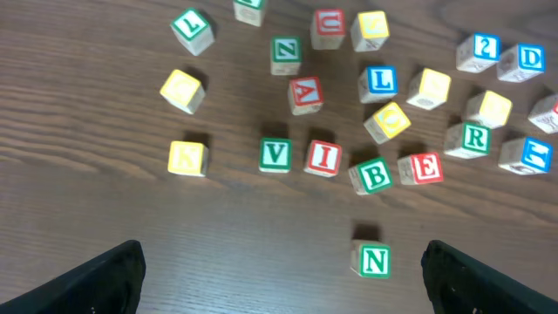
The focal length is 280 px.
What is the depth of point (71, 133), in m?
0.297
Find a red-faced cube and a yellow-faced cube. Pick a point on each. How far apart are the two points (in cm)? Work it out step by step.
Red-faced cube: pixel (324, 152), depth ≈ 28.0 cm
Yellow-faced cube: pixel (183, 92), depth ≈ 28.0 cm
Gap in the image plane ≈ 15.2 cm
Depth gap = 28.0 − 28.0 = 0.0 cm
Total distance = √(gap in the image plane² + depth gap²) = √(15.2² + 0.0²) = 15.2 cm
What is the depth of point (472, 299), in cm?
7.2
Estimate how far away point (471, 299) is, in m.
0.072
